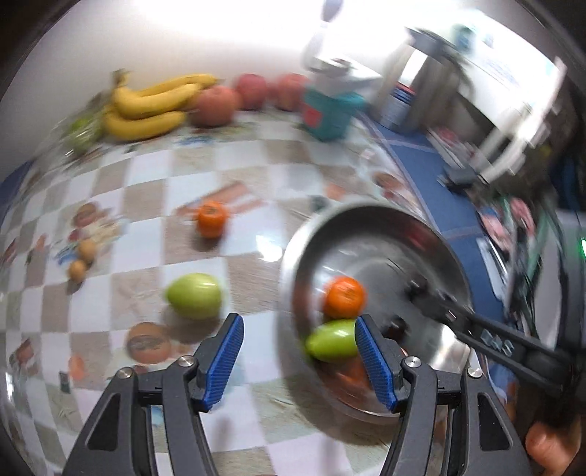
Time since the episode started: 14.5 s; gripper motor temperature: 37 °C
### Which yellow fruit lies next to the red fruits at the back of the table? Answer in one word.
Bananas

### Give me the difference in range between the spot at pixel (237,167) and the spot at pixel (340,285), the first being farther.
77 mm.

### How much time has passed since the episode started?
14.5 s have passed since the episode started.

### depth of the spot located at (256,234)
236 mm.

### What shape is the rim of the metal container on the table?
The rim of the metal container is round.

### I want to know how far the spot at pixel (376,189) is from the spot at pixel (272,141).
172 mm.

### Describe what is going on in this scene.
A gripper with blue fingertips is held over a table covered with a checked, fruit-patterned cloth. Various fruits are spread over the cloth and inside a round metal container, with more items along the back. Part of another dark mechanical arm reaches in from the right.

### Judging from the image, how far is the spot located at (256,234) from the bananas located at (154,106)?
279 mm.

